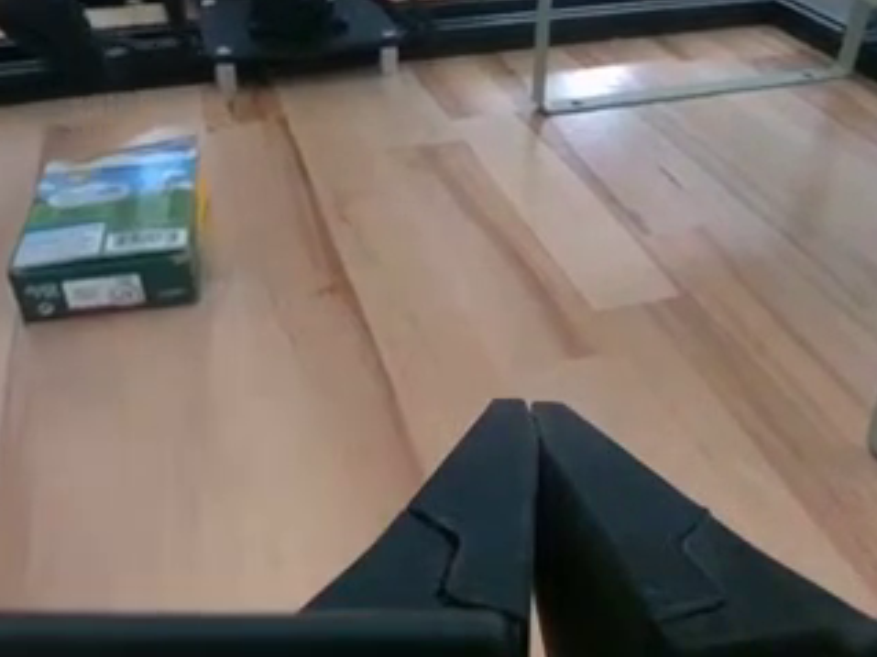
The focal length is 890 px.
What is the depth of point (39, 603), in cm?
25.4
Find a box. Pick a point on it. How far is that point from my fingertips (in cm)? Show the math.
Where the fingertips would meet: pixel (543, 437), depth ≈ 10.9 cm
Box: pixel (108, 259), depth ≈ 35.8 cm
Ahead = object depth - fingertip depth = 35.8 - 10.9 = 24.9 cm
Right of the fingertips ≈ -15.1 cm
Down from the fingertips ≈ -2.9 cm
Total distance = √(ahead² + right² + down²) = √(24.9² + (-15.1)² + (-2.9)²) = 29.3 cm
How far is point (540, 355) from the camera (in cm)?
35.0
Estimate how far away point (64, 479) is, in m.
0.294
